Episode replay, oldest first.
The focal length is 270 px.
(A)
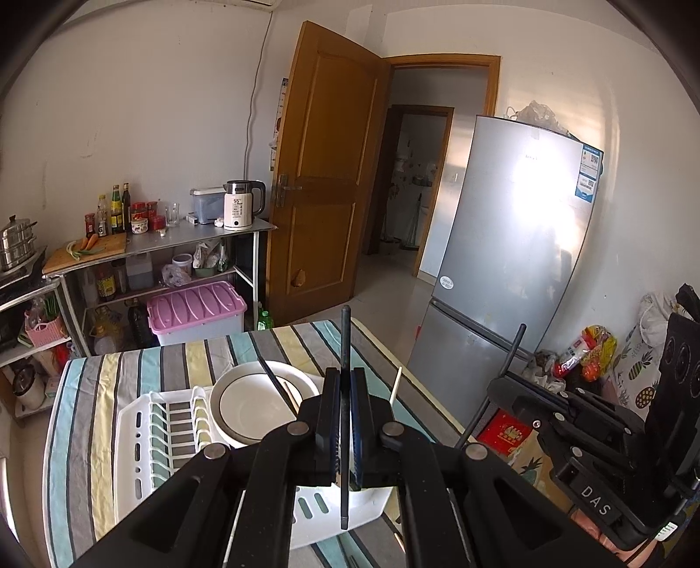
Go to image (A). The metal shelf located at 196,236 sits 107.2 cm from the camera.
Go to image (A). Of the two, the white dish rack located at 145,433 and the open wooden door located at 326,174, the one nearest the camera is the white dish rack.
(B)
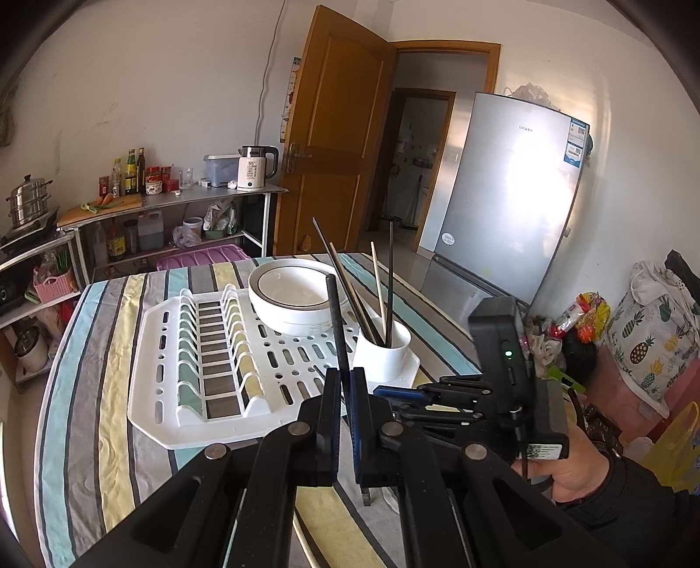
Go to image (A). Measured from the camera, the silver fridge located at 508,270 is 80.7 cm away.
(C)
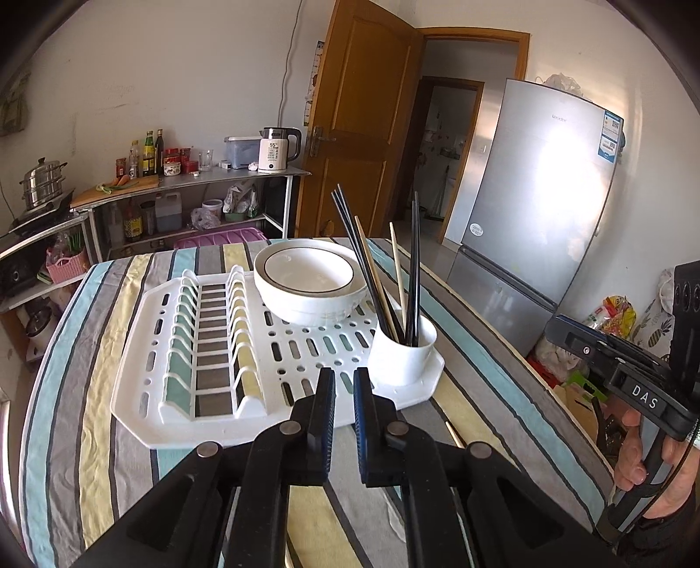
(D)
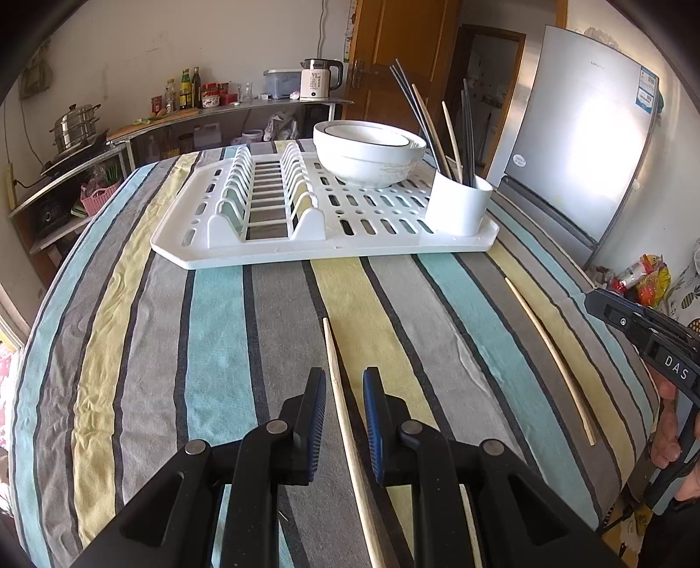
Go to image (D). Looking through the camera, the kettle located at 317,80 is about 94.9 cm away.
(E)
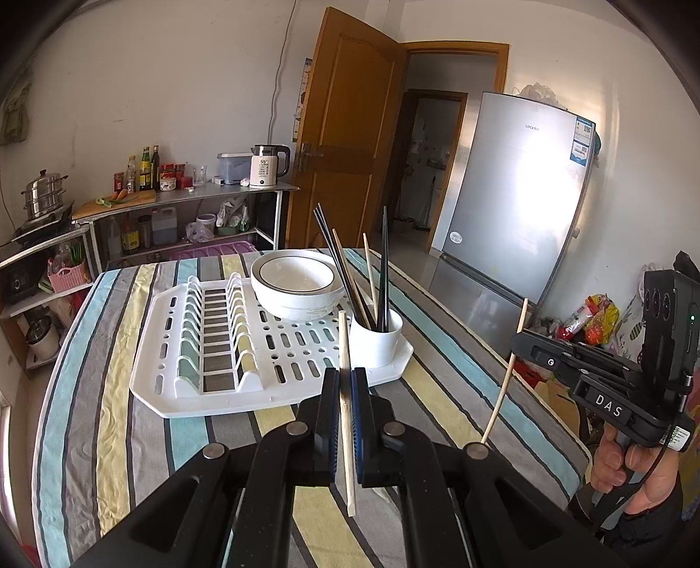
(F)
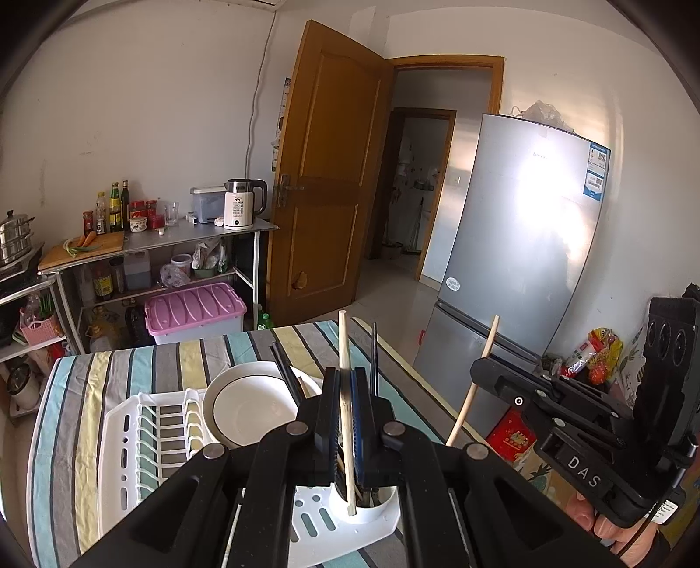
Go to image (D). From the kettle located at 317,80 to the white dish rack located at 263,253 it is 127.7 cm.
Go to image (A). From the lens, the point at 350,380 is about 11.4 cm away.
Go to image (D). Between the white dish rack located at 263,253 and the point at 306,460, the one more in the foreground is the point at 306,460.
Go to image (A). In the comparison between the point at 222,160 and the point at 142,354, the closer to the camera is the point at 142,354.
